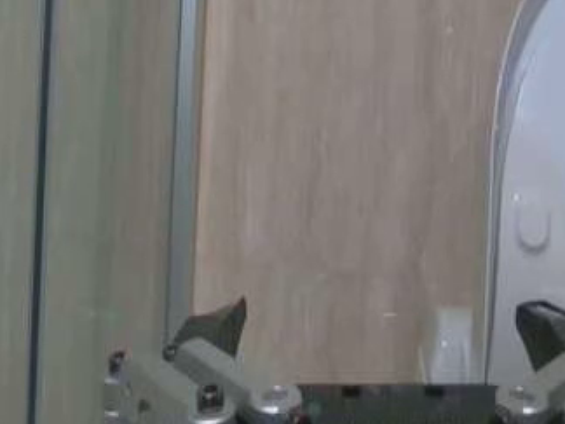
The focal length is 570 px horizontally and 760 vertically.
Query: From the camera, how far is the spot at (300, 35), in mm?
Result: 881 millimeters.
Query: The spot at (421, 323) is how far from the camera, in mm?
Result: 870 millimeters.
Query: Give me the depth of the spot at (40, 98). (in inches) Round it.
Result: 19 inches.
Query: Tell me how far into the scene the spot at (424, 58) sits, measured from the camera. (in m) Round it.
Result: 0.86 meters.
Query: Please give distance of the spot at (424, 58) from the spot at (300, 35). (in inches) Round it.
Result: 8 inches.
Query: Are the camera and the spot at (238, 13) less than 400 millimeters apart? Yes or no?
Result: No.
